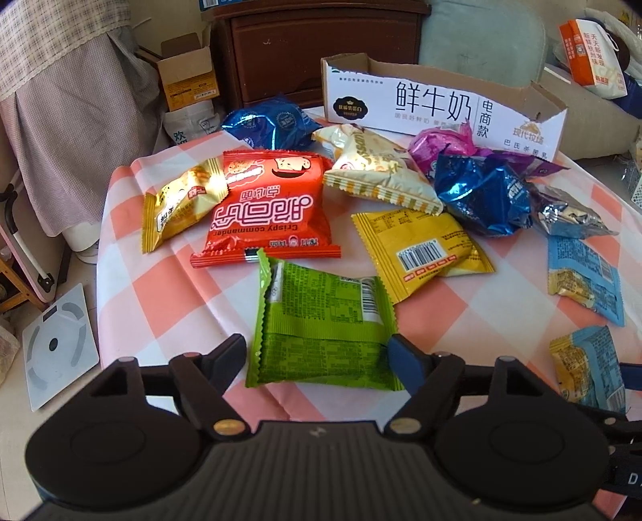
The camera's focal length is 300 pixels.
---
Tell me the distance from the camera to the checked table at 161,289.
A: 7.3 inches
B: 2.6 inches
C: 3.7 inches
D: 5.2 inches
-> A
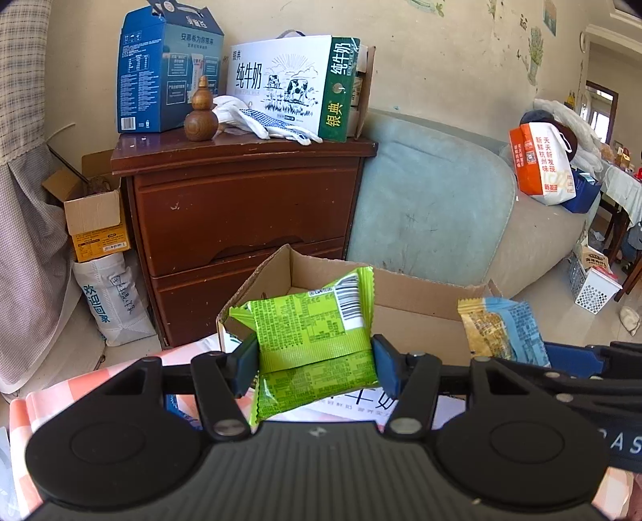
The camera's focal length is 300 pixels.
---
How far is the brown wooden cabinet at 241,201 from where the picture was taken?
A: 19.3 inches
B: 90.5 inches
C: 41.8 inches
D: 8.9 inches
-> A
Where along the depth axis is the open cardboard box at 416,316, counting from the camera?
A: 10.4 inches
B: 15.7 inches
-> B
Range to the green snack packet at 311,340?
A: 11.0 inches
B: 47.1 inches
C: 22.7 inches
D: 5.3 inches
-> D
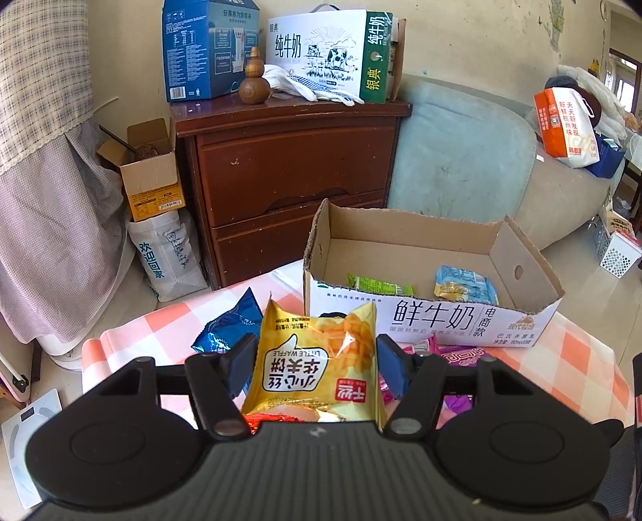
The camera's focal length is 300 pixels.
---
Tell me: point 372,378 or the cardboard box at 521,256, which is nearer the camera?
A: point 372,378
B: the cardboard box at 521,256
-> A
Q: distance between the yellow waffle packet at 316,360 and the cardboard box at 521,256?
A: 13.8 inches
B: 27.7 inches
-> A
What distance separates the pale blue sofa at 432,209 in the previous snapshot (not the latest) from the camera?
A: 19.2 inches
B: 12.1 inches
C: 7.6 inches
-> A
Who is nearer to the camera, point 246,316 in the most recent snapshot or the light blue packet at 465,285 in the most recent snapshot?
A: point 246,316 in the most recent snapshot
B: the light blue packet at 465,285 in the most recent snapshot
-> A
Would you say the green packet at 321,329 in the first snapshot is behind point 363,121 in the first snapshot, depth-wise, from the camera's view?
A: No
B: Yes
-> A
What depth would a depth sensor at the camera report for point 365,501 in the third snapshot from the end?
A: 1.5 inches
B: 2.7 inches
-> A
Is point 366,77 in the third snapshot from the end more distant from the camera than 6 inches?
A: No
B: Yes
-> B
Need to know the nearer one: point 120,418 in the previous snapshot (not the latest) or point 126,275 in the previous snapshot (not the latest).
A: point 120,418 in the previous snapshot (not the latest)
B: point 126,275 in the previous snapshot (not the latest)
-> A
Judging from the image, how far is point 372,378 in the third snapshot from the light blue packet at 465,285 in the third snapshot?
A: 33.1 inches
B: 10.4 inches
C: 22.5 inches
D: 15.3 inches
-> B
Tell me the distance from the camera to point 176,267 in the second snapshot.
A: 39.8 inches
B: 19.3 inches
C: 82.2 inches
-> B
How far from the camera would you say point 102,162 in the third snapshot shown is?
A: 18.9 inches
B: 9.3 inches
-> A
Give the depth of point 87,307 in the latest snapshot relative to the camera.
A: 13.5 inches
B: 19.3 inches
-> B
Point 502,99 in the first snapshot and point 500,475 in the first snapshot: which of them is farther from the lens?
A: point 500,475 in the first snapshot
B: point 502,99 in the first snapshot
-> B
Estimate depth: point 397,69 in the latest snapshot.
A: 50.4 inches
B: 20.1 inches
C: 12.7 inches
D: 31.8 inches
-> B
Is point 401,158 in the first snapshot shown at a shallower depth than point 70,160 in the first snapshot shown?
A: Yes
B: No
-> A
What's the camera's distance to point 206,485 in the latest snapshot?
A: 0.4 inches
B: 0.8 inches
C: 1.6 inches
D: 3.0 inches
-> C
